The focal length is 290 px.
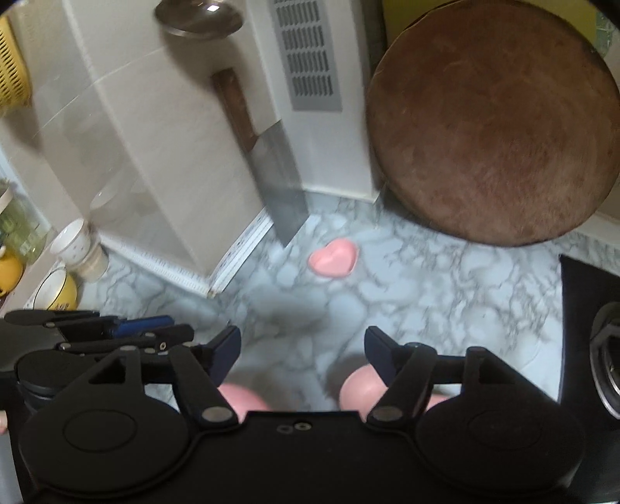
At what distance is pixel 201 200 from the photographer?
13.21 inches

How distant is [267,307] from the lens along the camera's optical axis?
1.379ft

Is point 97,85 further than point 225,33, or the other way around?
point 225,33

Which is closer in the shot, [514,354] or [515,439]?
[515,439]

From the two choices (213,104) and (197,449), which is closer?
(197,449)

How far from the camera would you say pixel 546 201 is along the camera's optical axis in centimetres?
29.5

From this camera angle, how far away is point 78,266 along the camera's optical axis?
0.50 meters

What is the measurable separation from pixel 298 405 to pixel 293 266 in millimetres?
220

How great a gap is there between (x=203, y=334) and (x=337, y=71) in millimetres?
419

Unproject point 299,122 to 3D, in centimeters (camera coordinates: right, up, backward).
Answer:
(-0.7, 21.6, -40.6)

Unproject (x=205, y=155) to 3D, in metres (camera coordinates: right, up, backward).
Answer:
(-0.120, 0.131, -0.317)

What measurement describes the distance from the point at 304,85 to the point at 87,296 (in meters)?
0.62

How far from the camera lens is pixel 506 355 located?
0.970 feet

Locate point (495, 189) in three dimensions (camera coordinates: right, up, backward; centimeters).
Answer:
(26.6, 10.3, -32.7)

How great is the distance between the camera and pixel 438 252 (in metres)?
0.43

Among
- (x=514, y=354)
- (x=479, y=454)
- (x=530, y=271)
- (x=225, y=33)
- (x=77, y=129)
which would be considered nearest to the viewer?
(x=479, y=454)

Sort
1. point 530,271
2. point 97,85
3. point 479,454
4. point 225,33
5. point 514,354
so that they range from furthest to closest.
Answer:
point 530,271, point 514,354, point 225,33, point 97,85, point 479,454

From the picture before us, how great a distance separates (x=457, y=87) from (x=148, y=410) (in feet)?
1.21

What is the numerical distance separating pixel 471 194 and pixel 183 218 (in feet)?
1.27

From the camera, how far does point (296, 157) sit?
46.5 cm

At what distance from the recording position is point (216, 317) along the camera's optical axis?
42.4cm

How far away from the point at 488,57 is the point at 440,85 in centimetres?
7.0

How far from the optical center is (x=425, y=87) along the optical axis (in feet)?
0.87
